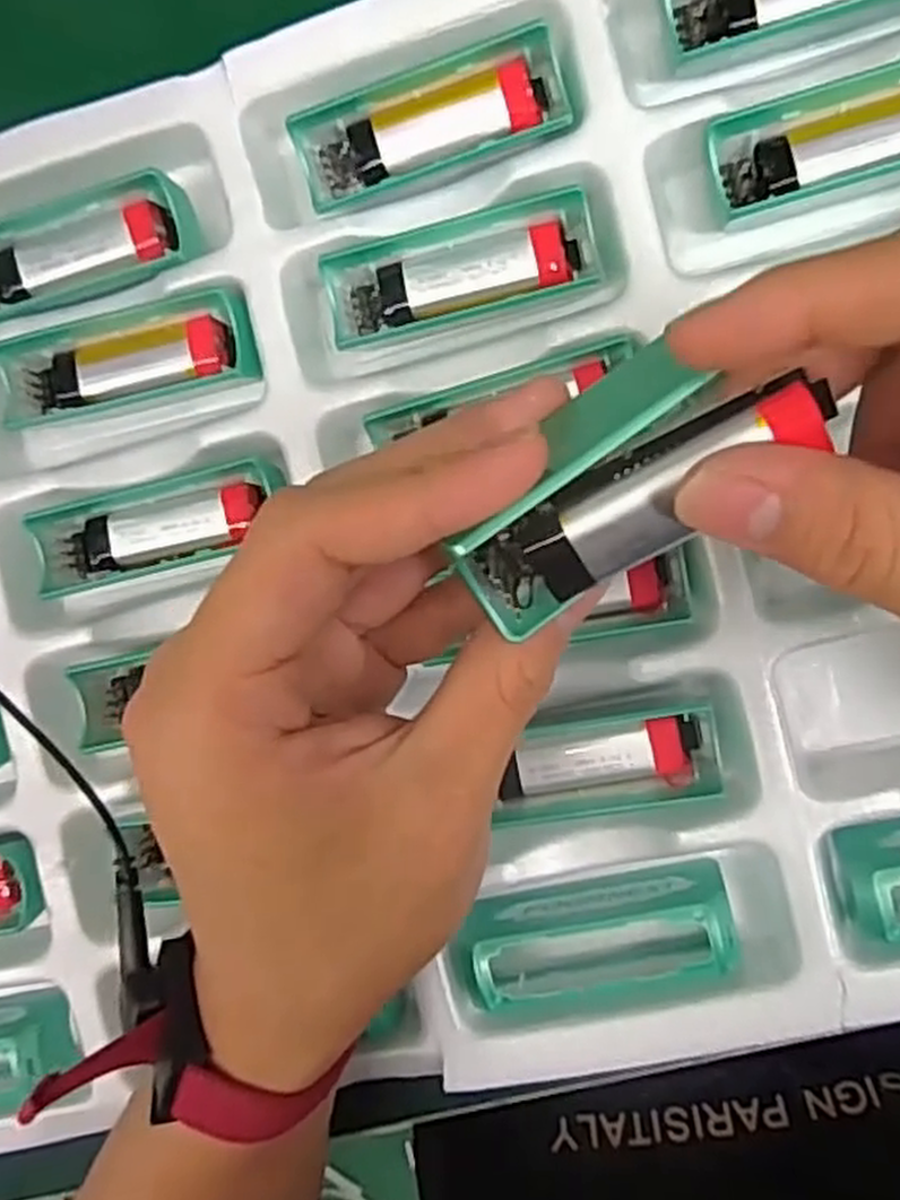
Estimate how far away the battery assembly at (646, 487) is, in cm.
16.0
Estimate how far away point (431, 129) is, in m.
0.255
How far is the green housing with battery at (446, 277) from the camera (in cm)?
26.5
